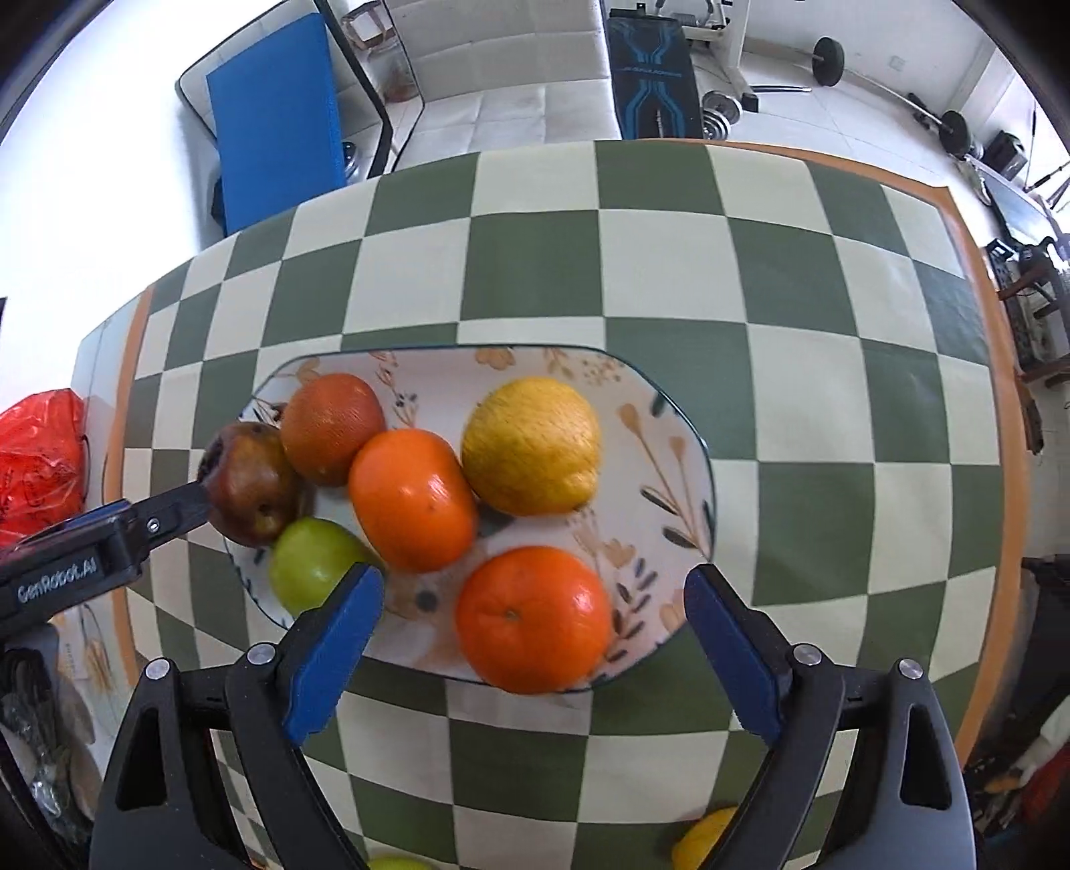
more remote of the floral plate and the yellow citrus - the floral plate
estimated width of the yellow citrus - 2.0 inches
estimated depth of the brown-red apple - 6.2 inches
